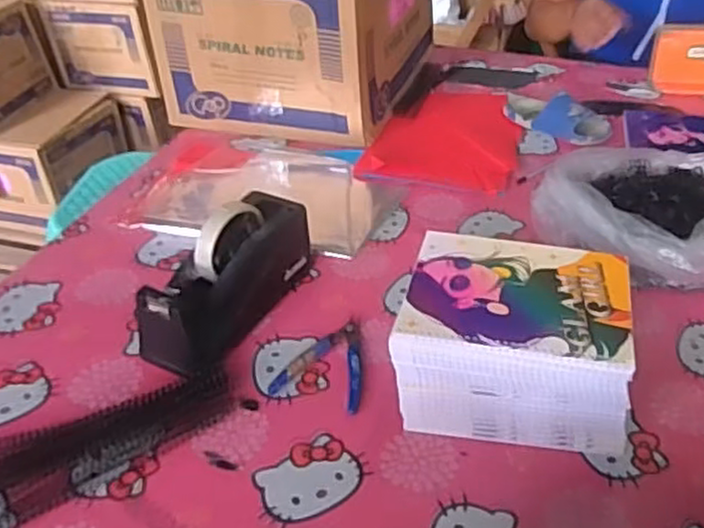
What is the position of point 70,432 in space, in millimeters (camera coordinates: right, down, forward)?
(-249, 146, 700)

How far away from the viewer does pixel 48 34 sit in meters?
2.366

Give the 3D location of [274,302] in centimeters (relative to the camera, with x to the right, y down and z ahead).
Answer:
(-8.2, 3.8, 81.8)

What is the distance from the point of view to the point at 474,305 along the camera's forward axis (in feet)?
2.045

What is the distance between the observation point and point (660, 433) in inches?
25.28

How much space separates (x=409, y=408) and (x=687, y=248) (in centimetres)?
33.7

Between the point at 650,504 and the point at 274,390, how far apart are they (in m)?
0.356

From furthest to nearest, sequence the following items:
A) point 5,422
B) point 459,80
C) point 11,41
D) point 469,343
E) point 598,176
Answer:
point 11,41, point 459,80, point 598,176, point 5,422, point 469,343

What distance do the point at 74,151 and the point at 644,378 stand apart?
6.800ft

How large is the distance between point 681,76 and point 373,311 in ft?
2.575

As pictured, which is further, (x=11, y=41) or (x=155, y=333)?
(x=11, y=41)

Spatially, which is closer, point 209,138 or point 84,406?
point 84,406

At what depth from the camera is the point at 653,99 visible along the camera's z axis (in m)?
1.190

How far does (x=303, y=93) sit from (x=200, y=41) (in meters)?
0.174

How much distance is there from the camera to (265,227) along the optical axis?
2.559 feet

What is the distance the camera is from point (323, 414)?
69.1 centimetres

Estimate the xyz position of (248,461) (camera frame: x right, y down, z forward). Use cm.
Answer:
(-8.5, 16.8, 66.1)

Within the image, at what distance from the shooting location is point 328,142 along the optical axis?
1088 millimetres

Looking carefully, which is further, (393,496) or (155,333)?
(155,333)

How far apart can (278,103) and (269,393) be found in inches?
20.72

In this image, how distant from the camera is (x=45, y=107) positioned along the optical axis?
233.2cm

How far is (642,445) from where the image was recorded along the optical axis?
25.01 inches

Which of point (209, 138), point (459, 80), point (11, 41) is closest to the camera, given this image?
point (209, 138)
